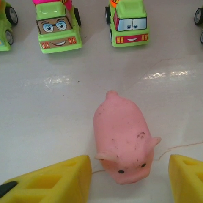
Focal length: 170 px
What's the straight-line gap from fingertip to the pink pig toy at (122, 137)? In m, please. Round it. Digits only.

0.02

